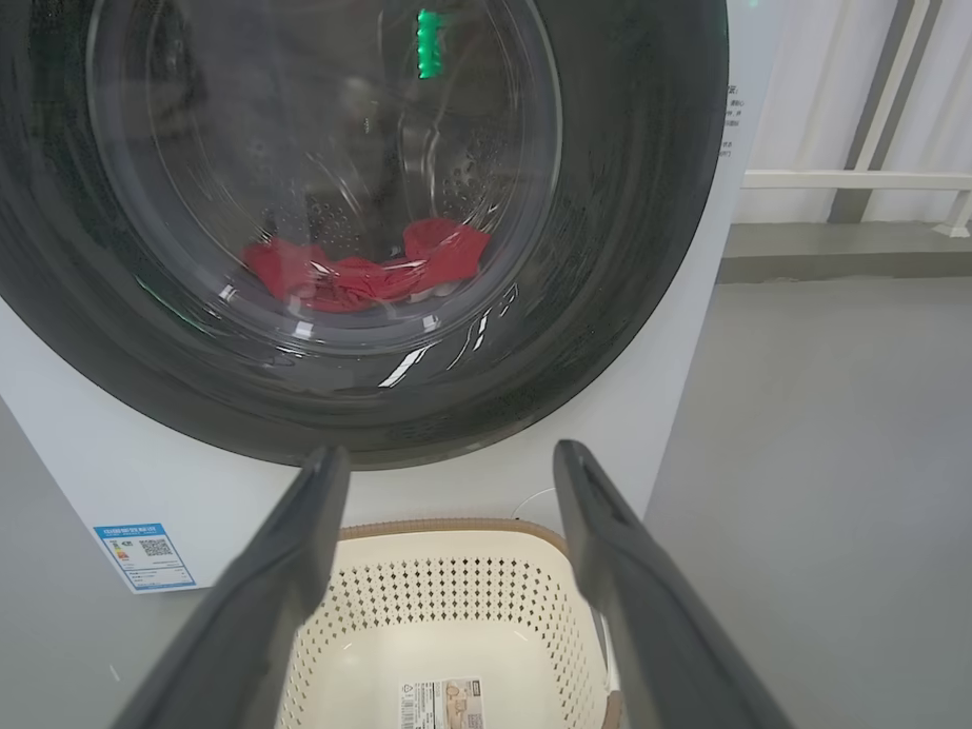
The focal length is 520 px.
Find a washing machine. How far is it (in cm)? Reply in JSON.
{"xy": [209, 280], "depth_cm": 44.0}
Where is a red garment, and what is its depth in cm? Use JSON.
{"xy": [344, 286], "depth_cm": 49.5}
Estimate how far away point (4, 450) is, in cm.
78.0
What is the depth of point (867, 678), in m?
0.54
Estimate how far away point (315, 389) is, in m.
0.47
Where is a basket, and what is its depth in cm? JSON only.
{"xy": [448, 654], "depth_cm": 56.0}
